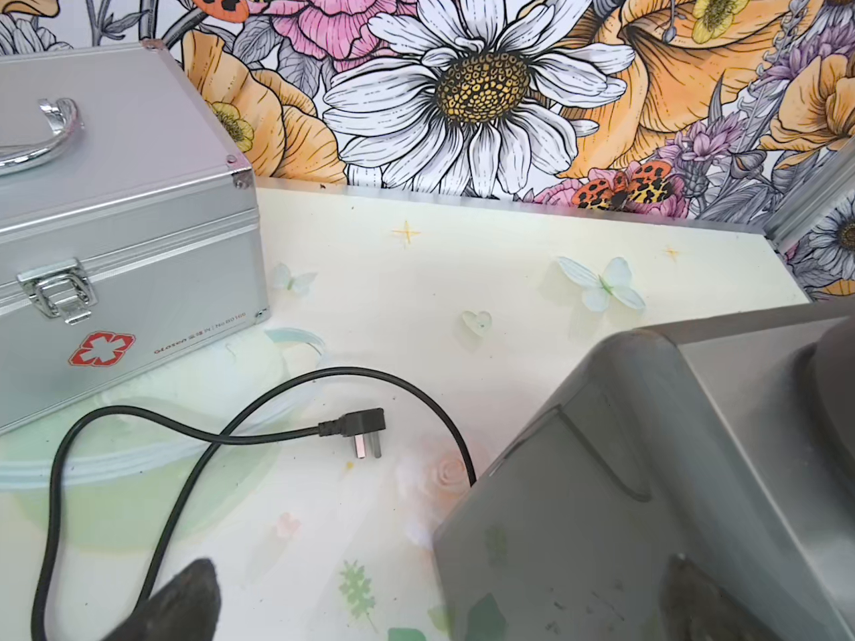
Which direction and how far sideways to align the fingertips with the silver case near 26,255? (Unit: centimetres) 22.9 left
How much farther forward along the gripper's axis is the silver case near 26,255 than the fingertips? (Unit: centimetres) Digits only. 17.5
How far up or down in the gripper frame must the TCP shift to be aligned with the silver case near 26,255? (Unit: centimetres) 1.1 up
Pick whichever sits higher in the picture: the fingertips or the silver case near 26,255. the silver case near 26,255
